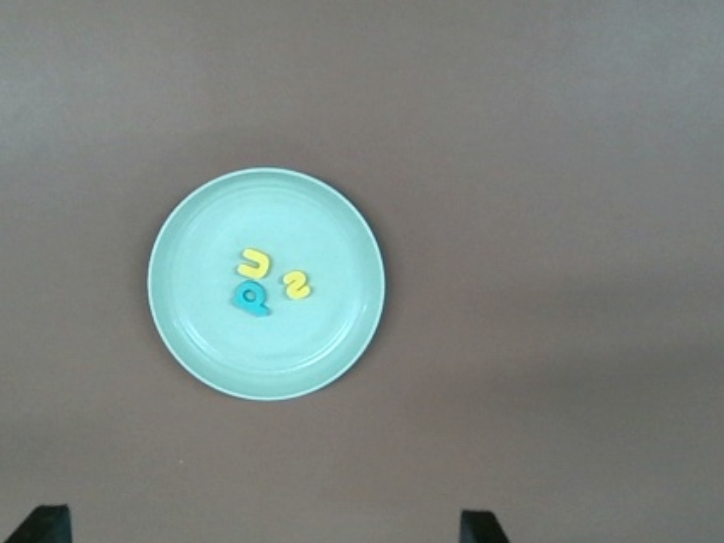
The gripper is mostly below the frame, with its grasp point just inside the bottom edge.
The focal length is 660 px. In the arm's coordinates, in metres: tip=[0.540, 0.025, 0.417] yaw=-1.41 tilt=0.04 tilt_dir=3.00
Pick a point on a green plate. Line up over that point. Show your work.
Green plate: at (193, 335)
Spot straight below the gripper: (304, 278)
Offset right in the image ≈ -0.096 m
Offset up in the image ≈ -0.050 m
Image right, in the arm's axes = (cos(yaw), sin(yaw)) = (cos(-1.41), sin(-1.41)) = (0.160, -0.987)
Image up, in the arm's axes = (-sin(yaw), cos(yaw)) = (0.987, 0.160)
Move = offset right × image right + offset up × image up = -0.096 × (0.160, -0.987) + (-0.050) × (0.987, 0.160) = (-0.065, 0.087) m
Goal = tip + move = (0.540, 0.025) + (-0.065, 0.087) = (0.475, 0.112) m
Distance to move = √((-0.065)² + 0.087²) = 0.109 m
Lined up already (within 0.02 m)? 0.109 ≥ 0.02, so no
